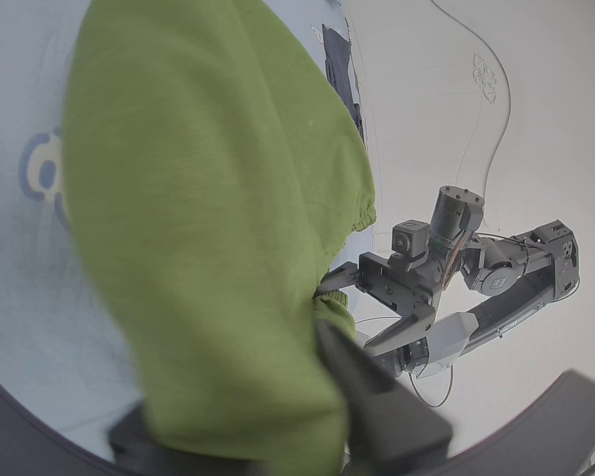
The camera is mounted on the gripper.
Give the range difference of point <411, 212> relative to point <449, 257>. A rough figure will do. Reply in plain English.
How much farther point <411, 212> is than point <449, 257> from the camera: 22 inches.
Is point <446, 280> nearer the camera than point <455, 140>, or is it the reverse? Reply in plain English.
In the depth comparison of point <446, 280> and point <455, 140>, the closer one is point <446, 280>.
Which is further off, point <328, 61> or point <455, 281>? Reply in plain English.
Of point <328, 61> and point <455, 281>, the one sitting further away is point <455, 281>.
Find the depth of point <386, 239>. A rough figure will do. Reply in plain English.
Point <386, 239> sits 33 inches from the camera.
